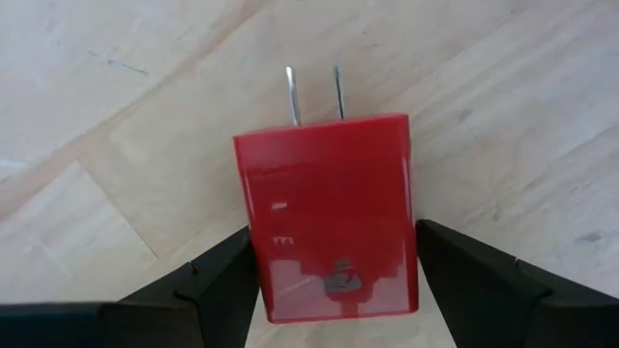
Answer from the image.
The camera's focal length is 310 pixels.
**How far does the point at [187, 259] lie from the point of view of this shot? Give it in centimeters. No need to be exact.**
Estimated at 12 cm.

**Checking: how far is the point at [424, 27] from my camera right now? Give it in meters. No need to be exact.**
Roughly 0.09 m.

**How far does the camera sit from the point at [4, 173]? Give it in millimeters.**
116 mm from the camera.

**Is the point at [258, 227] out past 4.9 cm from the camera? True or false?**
True

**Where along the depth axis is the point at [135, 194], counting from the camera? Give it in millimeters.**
113 mm from the camera.

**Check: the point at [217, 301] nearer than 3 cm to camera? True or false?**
False

